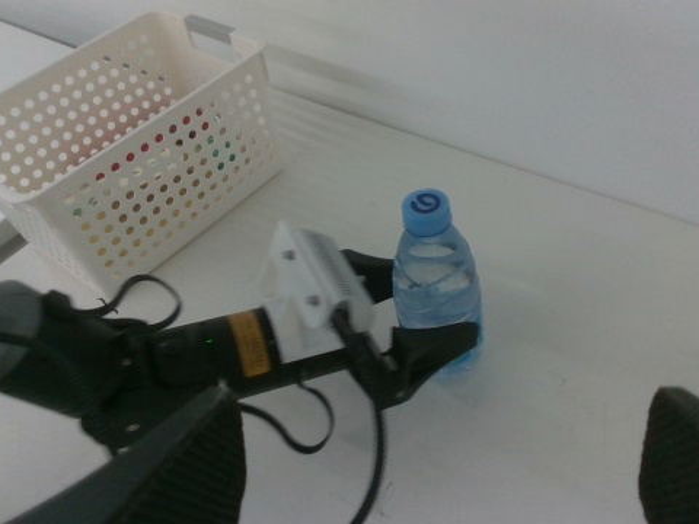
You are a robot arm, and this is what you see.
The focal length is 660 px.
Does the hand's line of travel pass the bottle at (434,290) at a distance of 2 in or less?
no
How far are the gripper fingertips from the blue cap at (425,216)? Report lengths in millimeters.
291 mm
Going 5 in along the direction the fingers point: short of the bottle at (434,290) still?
yes
